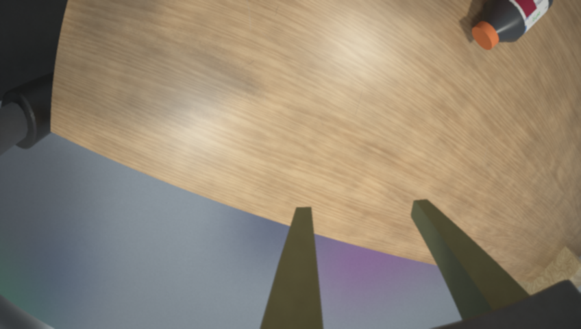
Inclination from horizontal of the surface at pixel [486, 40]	89 degrees
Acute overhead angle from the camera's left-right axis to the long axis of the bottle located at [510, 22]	43 degrees
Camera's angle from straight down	30 degrees
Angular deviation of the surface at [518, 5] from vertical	58 degrees
